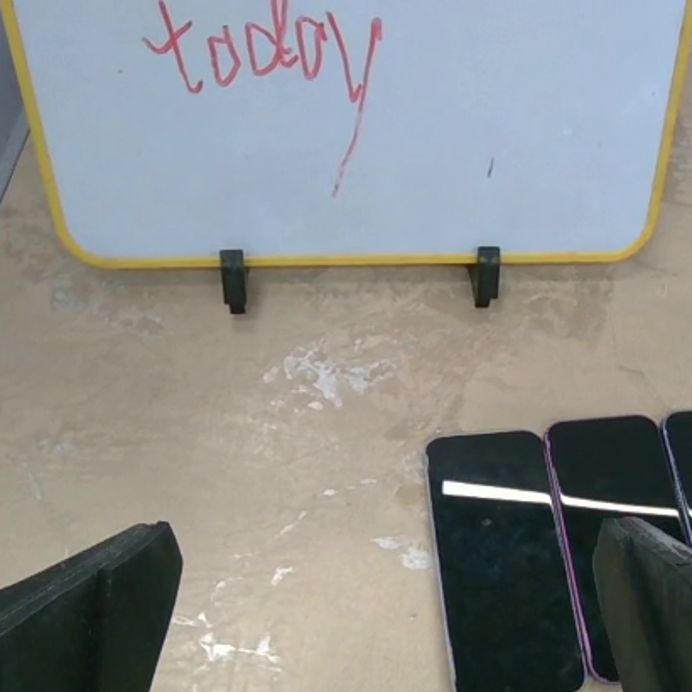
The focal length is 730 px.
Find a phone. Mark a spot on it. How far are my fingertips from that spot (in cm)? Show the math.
Where the fingertips would meet: at (389, 535), depth ~ 14.8 cm
Phone: at (508, 611), depth ~ 38.3 cm
Ahead = object depth - fingertip depth = 38.3 - 14.8 = 23.5 cm
Right of the fingertips ~ 5.1 cm
Down from the fingertips ~ 8.0 cm
Straight-line distance = sqrt(ahead**2 + right**2 + down**2) = sqrt(23.5**2 + 5.1**2 + 8.0**2) = 25.3 cm
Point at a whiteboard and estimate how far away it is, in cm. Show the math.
Pixel: (299, 130)
Edges: (32, 133), (672, 133)
Size in the image = 672 - 32 = 640 px
Real size ~ 34.5 cm
Distance = focal length * real size / size in the image = 730 * 34.5 / 640 = 39.4 cm
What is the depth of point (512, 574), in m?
0.39
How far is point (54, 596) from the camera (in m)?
0.10
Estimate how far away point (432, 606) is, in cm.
38.7
